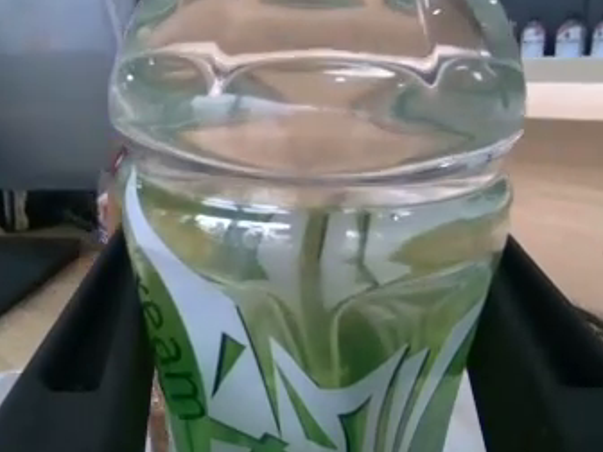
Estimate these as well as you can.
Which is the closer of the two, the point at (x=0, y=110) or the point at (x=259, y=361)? the point at (x=259, y=361)
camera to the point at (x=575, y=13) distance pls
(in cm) 176.3 centimeters
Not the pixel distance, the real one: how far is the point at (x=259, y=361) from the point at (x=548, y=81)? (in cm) 27.0 centimeters
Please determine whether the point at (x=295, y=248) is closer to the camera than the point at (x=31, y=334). yes
